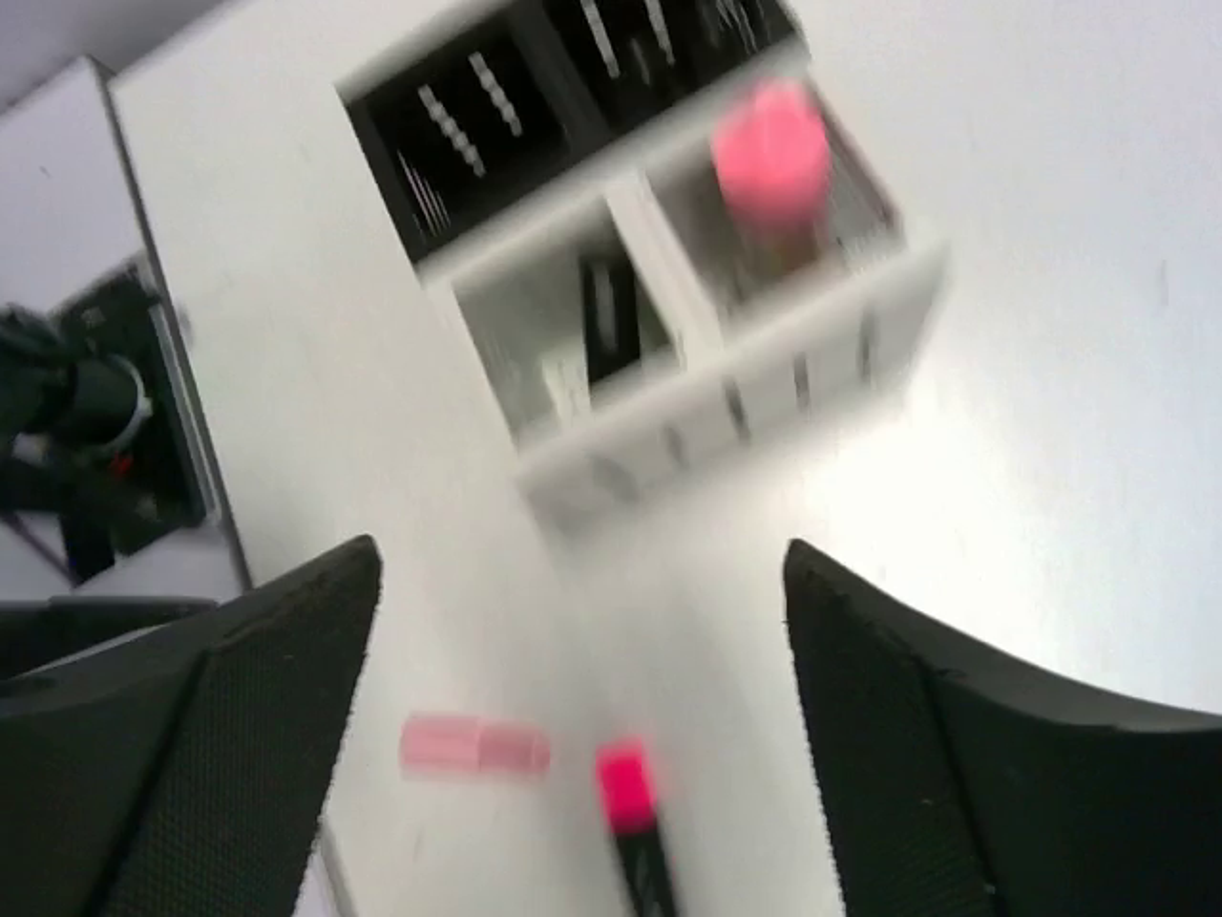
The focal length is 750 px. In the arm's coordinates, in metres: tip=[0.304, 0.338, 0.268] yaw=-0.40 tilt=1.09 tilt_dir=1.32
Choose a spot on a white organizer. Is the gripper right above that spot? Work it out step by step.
White organizer: pixel (749, 354)
Going straight down, the gripper lands at: (730, 590)
Error right in the picture ≈ 0.024 m
Error up in the picture ≈ 0.083 m
Picture right, in the arm's axes = (cos(yaw), sin(yaw)) = (cos(-0.40), sin(-0.40)) = (0.921, -0.389)
Picture up, in the arm's axes = (-sin(yaw), cos(yaw)) = (0.389, 0.921)
Move = error right × picture right + error up × picture up = 0.024 × (0.921, -0.389) + 0.083 × (0.389, 0.921) = (0.054, 0.067) m
New position = tip + move = (0.304, 0.338) + (0.054, 0.067) = (0.358, 0.405) m
Length of the move = √(0.054² + 0.067²) = 0.086 m
Lined up (within 0.02 m)? 0.086 ≥ 0.02, so no
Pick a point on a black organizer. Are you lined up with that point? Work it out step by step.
Black organizer: pixel (548, 81)
Going straight down, the gripper lands at: (730, 590)
Error right in the picture ≈ -0.058 m
Error up in the picture ≈ 0.212 m
Picture right, in the arm's axes = (cos(yaw), sin(yaw)) = (cos(-0.40), sin(-0.40)) = (0.921, -0.389)
Picture up, in the arm's axes = (-sin(yaw), cos(yaw)) = (0.389, 0.921)
Move = error right × picture right + error up × picture up = -0.058 × (0.921, -0.389) + 0.212 × (0.389, 0.921) = (0.029, 0.218) m
New position = tip + move = (0.304, 0.338) + (0.029, 0.218) = (0.333, 0.556) m
Length of the move = √(0.029² + 0.218²) = 0.220 m
Lined up (within 0.02 m)? 0.220 ≥ 0.02, so no
